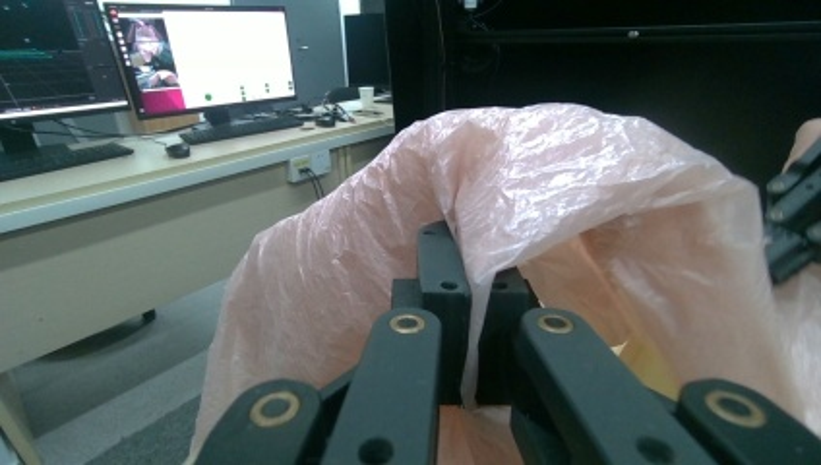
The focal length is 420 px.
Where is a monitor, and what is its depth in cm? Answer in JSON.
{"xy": [204, 53], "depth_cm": 149.1}
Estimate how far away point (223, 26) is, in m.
1.508
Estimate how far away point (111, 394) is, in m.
1.387
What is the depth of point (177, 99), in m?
1.481
